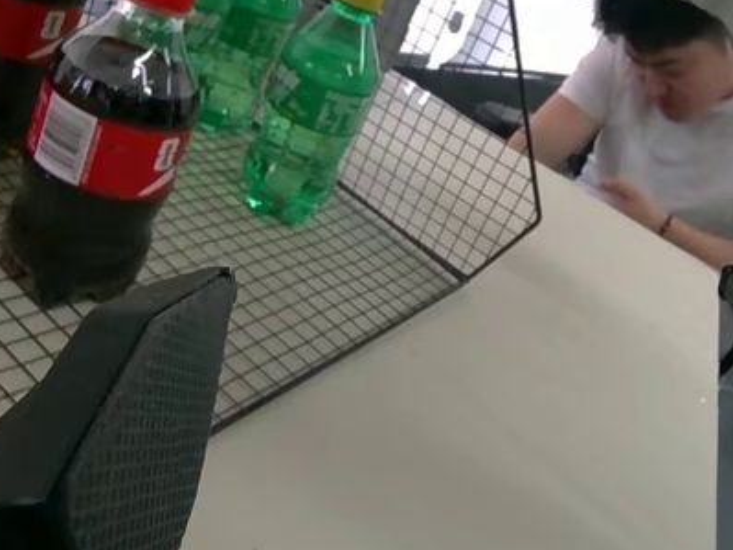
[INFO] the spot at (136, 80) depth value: 28.0 centimetres
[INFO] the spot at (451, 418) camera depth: 37.4 centimetres
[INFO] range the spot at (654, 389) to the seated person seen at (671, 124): 60.9 centimetres
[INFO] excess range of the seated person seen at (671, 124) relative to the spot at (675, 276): 27.7 centimetres
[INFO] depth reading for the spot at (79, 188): 29.2 centimetres
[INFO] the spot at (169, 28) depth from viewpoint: 28.5 centimetres
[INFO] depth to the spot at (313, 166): 43.5 centimetres
